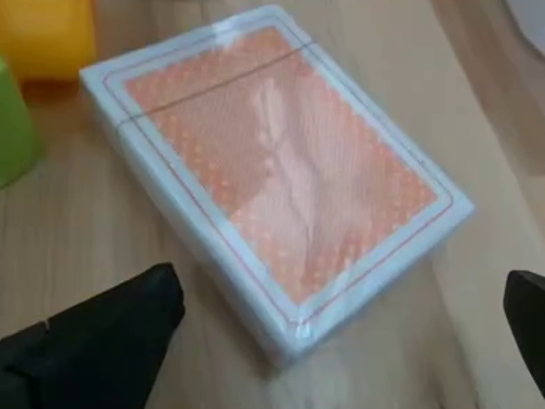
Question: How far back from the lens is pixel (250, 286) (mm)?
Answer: Its depth is about 97 millimetres.

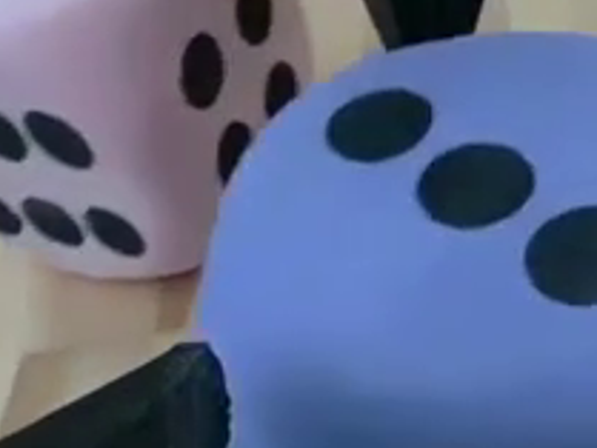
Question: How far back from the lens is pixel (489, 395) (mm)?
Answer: Its depth is about 106 millimetres.

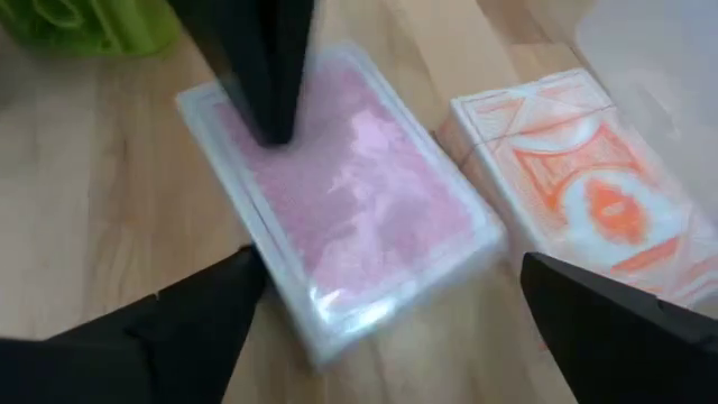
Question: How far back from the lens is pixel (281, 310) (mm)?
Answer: Its depth is about 108 millimetres.

